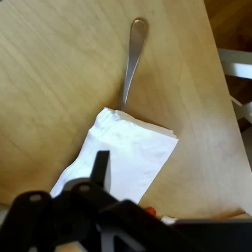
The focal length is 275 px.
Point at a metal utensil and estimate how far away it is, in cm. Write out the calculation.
Pixel: (134, 59)
Endpoints: (128, 95), (141, 17)
Apparent span = √((141 − 128)² + (95 − 17)²) = 79 px
True span ≈ 10.7 cm
Depth = focal length × true span / apparent span = 275 × 10.7 / 79 = 37.2 cm
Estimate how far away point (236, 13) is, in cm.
139.6
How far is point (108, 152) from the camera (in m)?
0.147
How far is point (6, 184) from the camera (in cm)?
38.0
